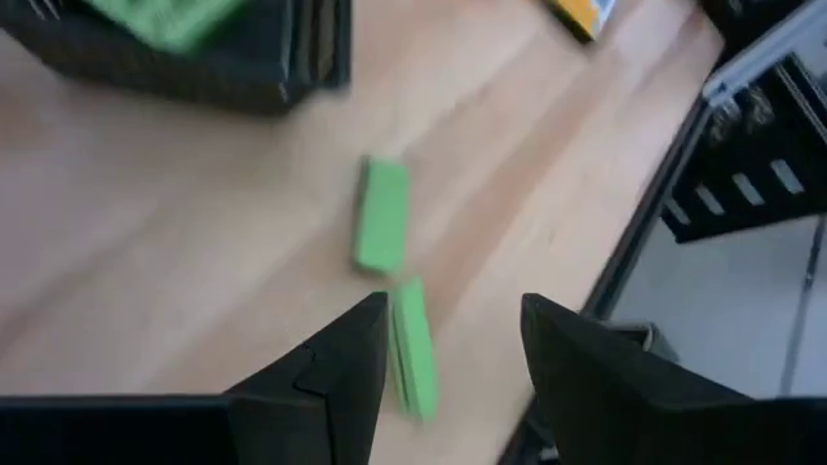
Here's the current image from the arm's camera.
(1) How far to the side of the end effector does the black frame rail at [628, 246] lie?
Options: left 5.3 inches | right 5.3 inches
Solution: right 5.3 inches
(2) How far does the camera sit from the black frame rail at [628, 246]?
Options: 11.2 inches | 2.4 inches | 5.2 inches | 1.1 inches
Solution: 11.2 inches
